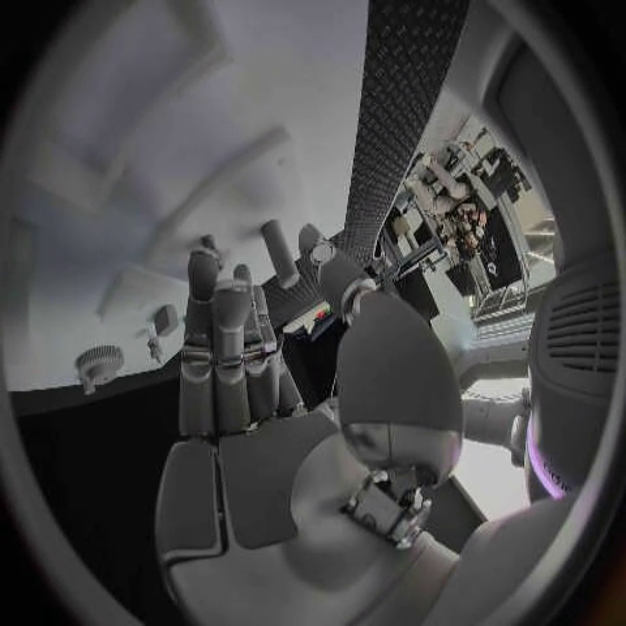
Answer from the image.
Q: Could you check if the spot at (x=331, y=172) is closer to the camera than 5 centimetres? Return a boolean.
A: false
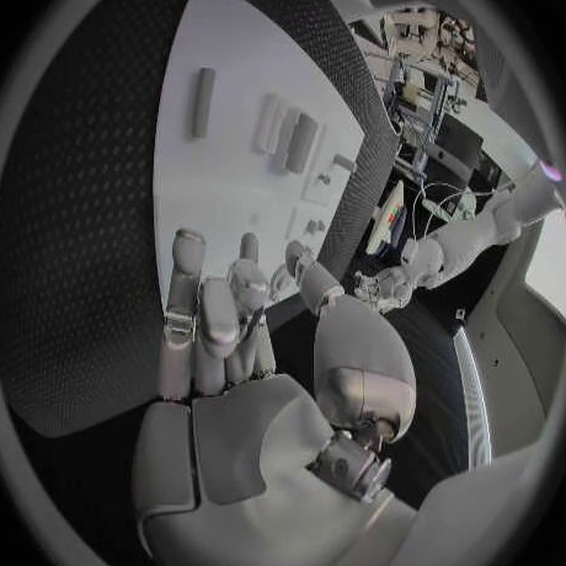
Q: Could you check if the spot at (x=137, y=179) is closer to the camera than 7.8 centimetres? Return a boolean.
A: false
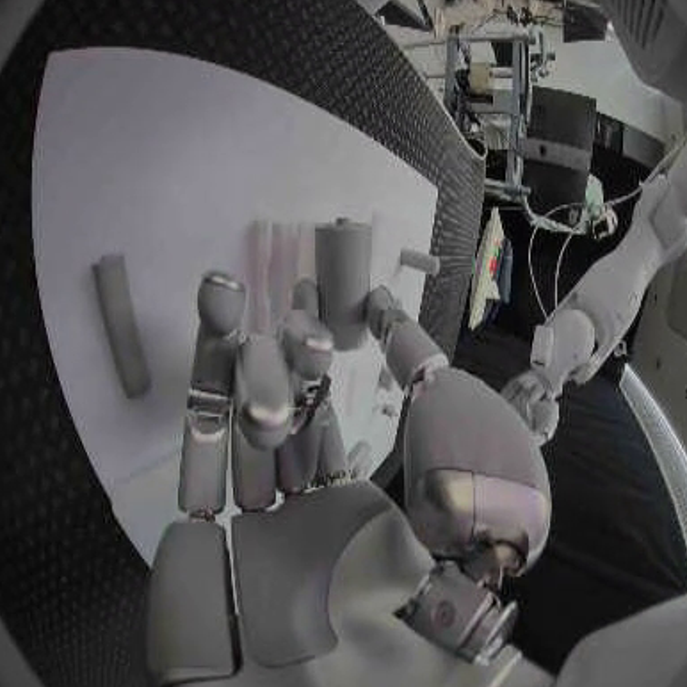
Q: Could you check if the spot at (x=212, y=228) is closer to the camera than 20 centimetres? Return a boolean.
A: true
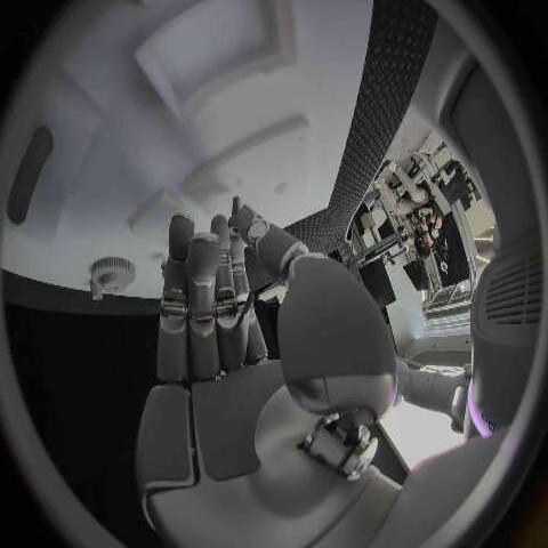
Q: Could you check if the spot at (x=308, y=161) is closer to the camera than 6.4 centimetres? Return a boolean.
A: false
